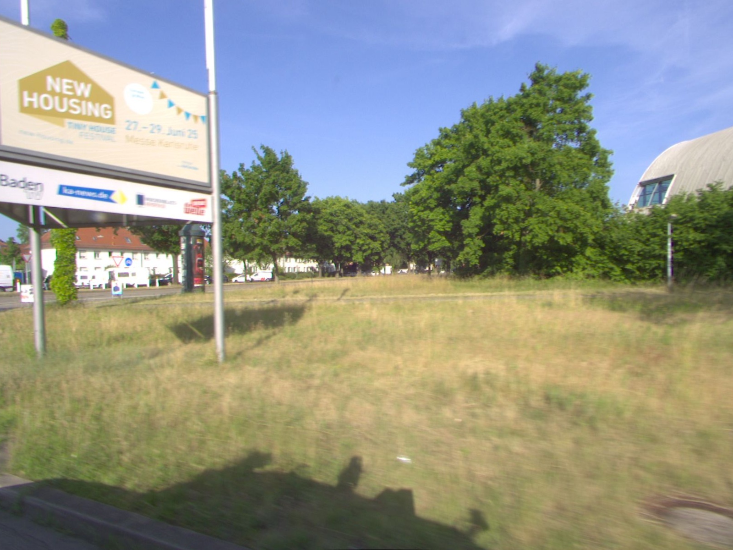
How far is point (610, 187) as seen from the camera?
2452cm

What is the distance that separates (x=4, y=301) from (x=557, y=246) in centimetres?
3464

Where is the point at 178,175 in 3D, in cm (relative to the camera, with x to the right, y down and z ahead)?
(-299, -153, 728)

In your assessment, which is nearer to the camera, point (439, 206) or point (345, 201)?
point (439, 206)

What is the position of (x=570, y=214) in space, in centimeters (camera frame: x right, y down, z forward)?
(1073, -307, 2353)

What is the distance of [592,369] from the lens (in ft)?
21.7

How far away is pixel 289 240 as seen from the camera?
36334mm

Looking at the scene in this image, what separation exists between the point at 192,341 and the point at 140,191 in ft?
13.7

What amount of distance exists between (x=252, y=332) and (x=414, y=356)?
5.27 m

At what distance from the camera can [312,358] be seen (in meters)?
8.14

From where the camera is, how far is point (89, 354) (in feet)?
26.7

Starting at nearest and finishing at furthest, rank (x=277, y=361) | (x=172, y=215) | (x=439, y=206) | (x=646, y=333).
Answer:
(x=172, y=215) → (x=277, y=361) → (x=646, y=333) → (x=439, y=206)

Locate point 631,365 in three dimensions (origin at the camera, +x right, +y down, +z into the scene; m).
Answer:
(4.02, 1.32, 6.71)

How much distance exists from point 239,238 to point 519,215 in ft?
70.6

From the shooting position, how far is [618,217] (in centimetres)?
2638

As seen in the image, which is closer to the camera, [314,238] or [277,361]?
[277,361]

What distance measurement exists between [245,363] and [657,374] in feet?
20.6

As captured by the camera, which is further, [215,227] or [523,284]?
[523,284]

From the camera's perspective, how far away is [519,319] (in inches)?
476

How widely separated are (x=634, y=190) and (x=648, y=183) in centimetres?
165

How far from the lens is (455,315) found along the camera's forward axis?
1320 cm

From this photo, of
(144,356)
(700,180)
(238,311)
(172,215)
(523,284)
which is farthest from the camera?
(700,180)

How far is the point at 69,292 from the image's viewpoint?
19.6 metres
